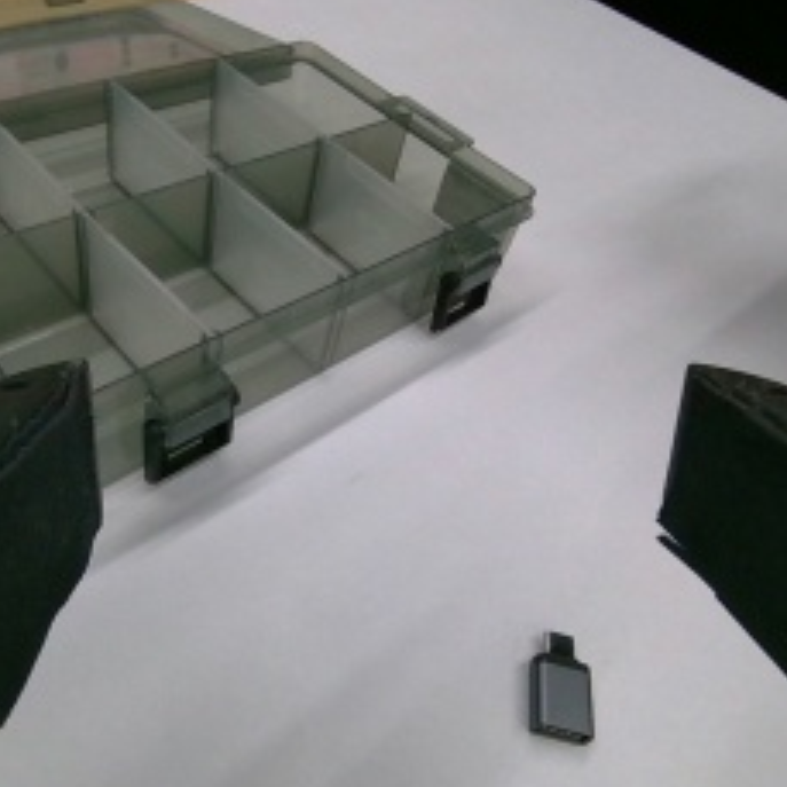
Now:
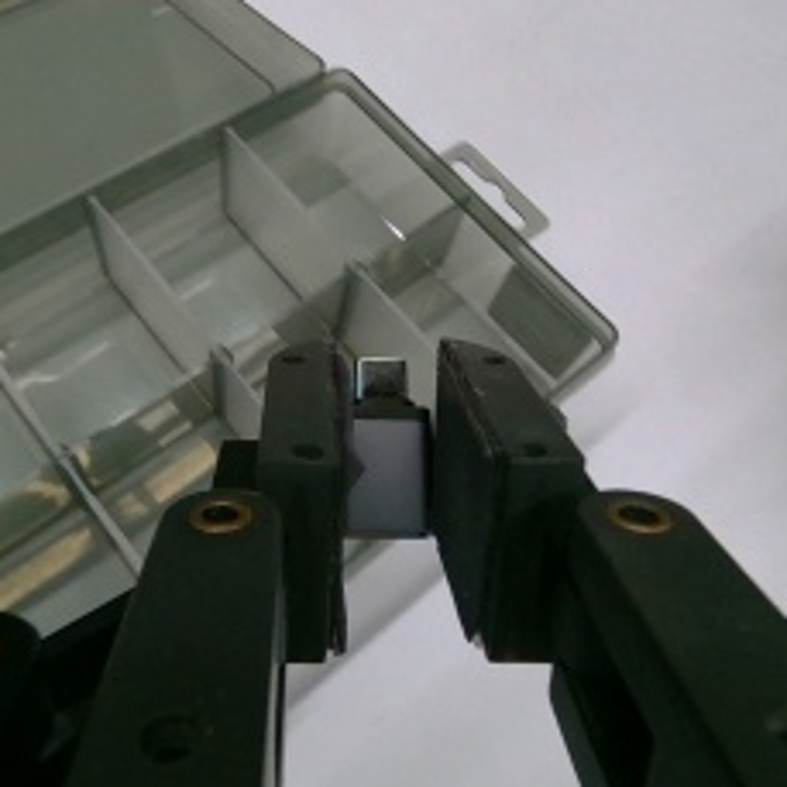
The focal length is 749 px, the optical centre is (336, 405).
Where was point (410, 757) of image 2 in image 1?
[385, 506]
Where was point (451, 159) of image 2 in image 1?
[397, 103]
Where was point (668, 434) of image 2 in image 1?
[586, 314]
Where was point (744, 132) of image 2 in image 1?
[620, 150]
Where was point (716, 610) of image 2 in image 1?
on the gripper
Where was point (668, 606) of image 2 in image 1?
on the gripper
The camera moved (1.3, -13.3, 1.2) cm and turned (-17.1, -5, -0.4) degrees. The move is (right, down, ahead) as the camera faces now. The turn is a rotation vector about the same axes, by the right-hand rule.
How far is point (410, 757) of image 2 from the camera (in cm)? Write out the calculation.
Match in image 1: (385, 506)
Lens distortion: small
Corrected for the turn = (385, 506) rotated by (17.1, 5, 0.4) degrees = (452, 281)
Disparity in y = 281 − 757 = -476 px
Pixels from centre = 281 − 405 = -124 px
Depth = (focal length × move down − pixels from centre × move ahead) / disparity = (749 × (-13.3) − (-124) × 1.2) / (-476) = (-9961.7 − (-148.8)) / (-476) = -9812.9 / (-476) = 20.6 cm
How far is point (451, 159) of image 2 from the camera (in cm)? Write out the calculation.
Match in image 1: (397, 103)
Lens distortion: small
Corrected for the turn = (397, 103) rotated by (17.1, 5, 0.4) degrees = (486, -209)
Disparity in y = -209 − 159 = -368 px
Pixels from centre = -209 − 405 = -614 px
Depth = (focal length × move down − pixels from centre × move ahead) / disparity = (749 × (-13.3) − (-614) × 1.2) / (-368) = (-9961.7 − (-736.8)) / (-368) = -9224.9 / (-368) = 25.1 cm
